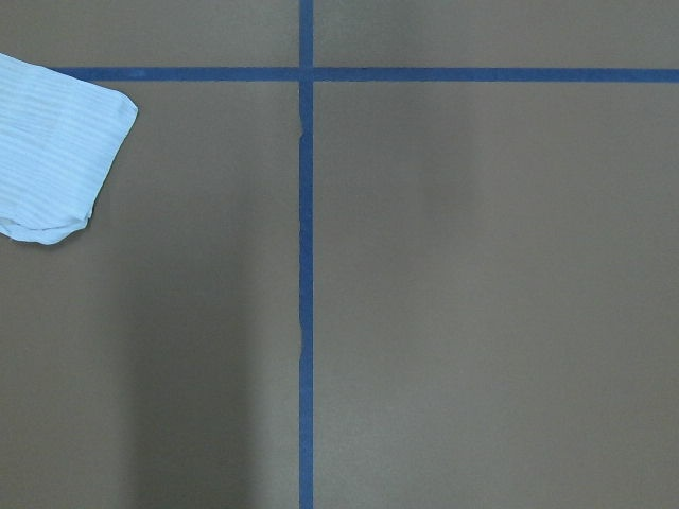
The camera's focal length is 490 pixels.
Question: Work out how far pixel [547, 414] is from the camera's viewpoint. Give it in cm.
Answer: about 35.3 cm

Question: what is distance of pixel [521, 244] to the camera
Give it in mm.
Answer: about 354 mm

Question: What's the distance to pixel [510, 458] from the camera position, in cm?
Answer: about 35.2 cm

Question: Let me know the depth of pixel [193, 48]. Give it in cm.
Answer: about 35.1 cm

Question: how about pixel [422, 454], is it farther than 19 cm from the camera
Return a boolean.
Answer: true

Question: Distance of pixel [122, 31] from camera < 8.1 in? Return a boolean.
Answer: false

